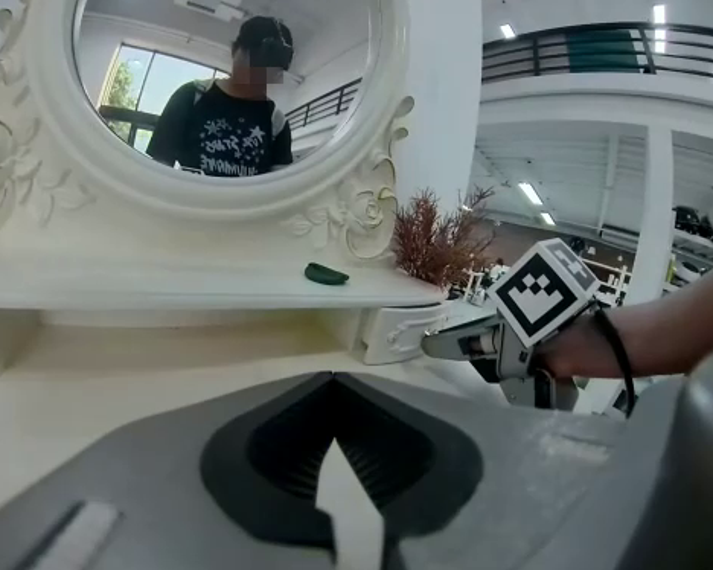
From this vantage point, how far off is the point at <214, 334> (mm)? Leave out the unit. 252
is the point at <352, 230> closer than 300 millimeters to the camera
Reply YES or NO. NO
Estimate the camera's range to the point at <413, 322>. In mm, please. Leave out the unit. 314
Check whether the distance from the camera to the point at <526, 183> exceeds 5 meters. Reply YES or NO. NO
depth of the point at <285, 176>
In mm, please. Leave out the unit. 252
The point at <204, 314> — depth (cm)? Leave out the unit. 25.4
